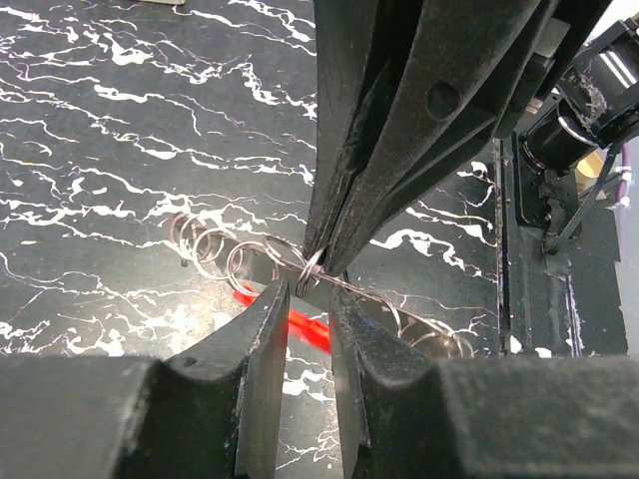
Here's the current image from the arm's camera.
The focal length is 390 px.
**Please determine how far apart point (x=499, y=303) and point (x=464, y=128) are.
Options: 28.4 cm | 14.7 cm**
28.4 cm

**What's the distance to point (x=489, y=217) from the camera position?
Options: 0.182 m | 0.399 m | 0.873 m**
0.399 m

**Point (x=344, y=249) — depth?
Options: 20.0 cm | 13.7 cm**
13.7 cm

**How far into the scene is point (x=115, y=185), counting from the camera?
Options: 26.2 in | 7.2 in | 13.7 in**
13.7 in

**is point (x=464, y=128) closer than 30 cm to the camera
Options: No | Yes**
Yes

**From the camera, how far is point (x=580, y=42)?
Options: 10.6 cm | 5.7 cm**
10.6 cm

